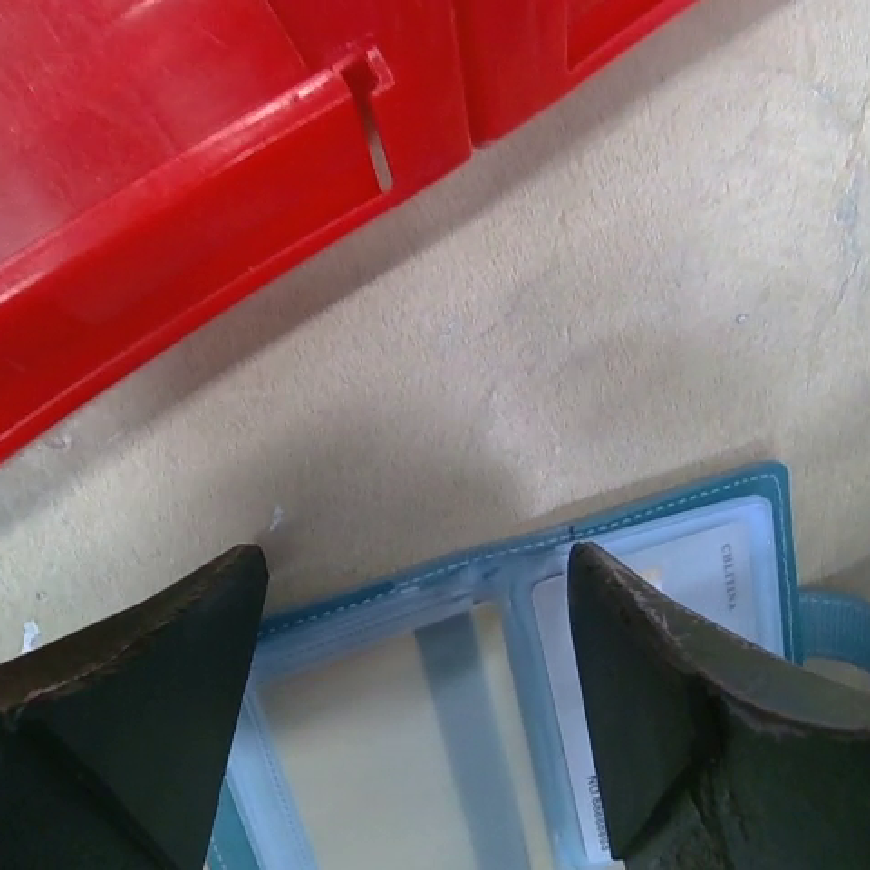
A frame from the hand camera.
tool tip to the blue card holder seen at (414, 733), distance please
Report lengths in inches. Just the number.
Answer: 1.8
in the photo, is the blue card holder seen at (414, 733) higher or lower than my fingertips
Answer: lower
